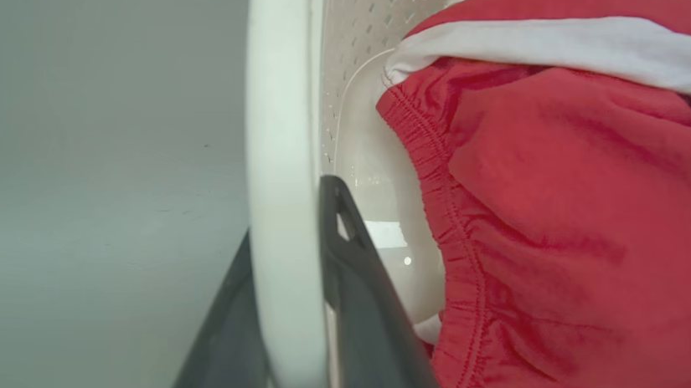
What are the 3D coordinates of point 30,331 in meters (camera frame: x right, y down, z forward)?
(-0.241, 0.107, 0.290)

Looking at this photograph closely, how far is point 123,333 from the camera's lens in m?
0.292

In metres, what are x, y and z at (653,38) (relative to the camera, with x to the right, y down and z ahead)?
(0.118, -0.060, 0.162)

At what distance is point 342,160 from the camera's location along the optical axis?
206 millimetres

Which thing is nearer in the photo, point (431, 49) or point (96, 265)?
point (431, 49)

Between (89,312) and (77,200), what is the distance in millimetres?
95

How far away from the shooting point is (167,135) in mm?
342

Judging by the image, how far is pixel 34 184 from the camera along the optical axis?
0.320 metres

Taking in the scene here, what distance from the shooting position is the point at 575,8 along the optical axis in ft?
0.580

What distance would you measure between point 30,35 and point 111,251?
21.5 centimetres

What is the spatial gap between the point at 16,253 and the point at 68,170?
0.080 m

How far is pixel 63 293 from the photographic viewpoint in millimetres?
305

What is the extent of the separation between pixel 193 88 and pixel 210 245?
5.80 inches

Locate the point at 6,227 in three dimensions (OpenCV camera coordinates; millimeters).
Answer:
(-283, 29, 311)

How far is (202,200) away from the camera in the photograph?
304mm

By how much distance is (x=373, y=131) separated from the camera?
0.670 feet

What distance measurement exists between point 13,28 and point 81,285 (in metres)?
0.245

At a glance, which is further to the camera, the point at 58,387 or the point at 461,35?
the point at 58,387

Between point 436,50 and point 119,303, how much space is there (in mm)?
289

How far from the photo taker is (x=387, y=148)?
204 mm
